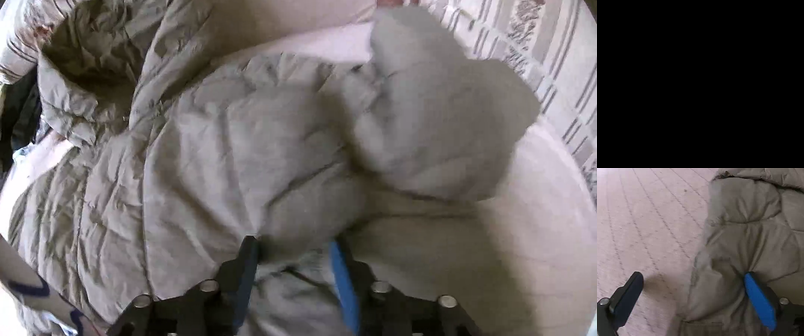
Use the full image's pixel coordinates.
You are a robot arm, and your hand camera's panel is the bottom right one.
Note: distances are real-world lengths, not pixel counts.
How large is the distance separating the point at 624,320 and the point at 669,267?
0.233 ft

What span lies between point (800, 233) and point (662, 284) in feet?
0.526

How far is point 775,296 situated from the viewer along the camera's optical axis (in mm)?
72

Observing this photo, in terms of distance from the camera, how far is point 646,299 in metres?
0.112

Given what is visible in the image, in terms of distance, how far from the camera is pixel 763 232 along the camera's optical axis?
11.8cm

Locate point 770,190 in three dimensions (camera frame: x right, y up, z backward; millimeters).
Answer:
(97, 81, -150)

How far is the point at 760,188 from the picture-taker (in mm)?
147

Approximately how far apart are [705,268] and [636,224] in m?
0.113

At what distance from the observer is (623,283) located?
11.7 centimetres

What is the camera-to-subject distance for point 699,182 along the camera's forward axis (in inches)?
8.11

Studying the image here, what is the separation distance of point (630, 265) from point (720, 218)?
0.343 feet

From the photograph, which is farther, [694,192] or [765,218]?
[694,192]

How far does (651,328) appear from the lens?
0.326 feet

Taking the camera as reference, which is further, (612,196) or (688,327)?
(612,196)

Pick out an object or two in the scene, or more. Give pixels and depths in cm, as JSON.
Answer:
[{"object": "padded grey-brown coat", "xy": [769, 229], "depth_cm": 12.0}, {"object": "pink quilted bed cover", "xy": [625, 212], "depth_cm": 16.5}]

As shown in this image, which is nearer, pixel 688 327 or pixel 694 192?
pixel 688 327

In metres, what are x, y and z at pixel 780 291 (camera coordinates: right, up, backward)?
(0.066, -0.035, -0.094)

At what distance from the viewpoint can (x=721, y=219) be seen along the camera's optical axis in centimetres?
11.8
